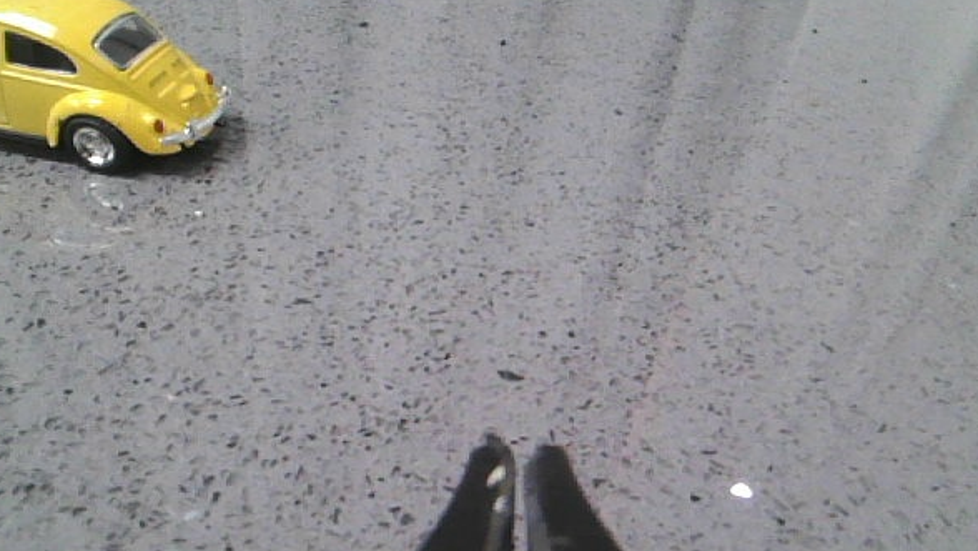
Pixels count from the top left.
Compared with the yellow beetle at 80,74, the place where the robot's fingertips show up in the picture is lower.
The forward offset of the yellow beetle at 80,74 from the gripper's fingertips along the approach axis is 14.6 centimetres.
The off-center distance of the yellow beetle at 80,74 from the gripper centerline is 12.4 centimetres left.
